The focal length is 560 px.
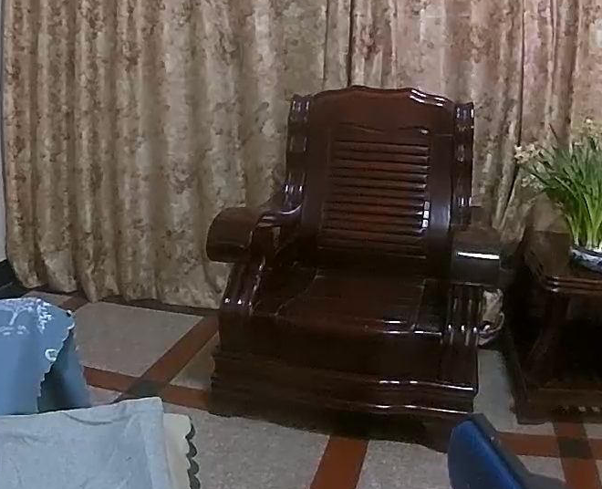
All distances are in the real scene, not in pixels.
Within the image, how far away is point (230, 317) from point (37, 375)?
0.66 m

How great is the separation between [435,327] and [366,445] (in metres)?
0.40

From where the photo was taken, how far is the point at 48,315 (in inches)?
50.04

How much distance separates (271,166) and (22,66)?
1402mm

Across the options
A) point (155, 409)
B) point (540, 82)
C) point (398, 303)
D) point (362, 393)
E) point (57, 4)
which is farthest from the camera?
point (57, 4)

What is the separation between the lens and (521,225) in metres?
2.05

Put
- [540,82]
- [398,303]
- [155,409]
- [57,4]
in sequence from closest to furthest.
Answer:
[155,409] < [398,303] < [540,82] < [57,4]

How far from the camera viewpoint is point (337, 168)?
6.842ft

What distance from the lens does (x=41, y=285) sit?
2.73 m

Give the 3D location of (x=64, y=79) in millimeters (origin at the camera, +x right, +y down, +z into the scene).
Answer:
(-1117, -805, 2445)

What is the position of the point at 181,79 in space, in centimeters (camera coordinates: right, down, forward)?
(-51.2, -73.1, 236.6)

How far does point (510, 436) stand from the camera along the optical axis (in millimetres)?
1597

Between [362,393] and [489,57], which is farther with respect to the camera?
[489,57]

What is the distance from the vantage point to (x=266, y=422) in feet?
5.53

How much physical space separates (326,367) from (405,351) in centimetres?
23.4

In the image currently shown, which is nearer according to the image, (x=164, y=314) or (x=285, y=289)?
(x=285, y=289)

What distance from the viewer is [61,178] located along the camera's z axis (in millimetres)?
2573

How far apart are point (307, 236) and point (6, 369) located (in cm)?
129.6

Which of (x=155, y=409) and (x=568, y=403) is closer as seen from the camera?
(x=155, y=409)

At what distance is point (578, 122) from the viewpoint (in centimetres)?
194.7

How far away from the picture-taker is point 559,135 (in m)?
1.97

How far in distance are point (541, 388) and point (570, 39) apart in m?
1.29

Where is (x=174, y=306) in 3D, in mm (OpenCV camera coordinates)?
(-592, 290, 2586)
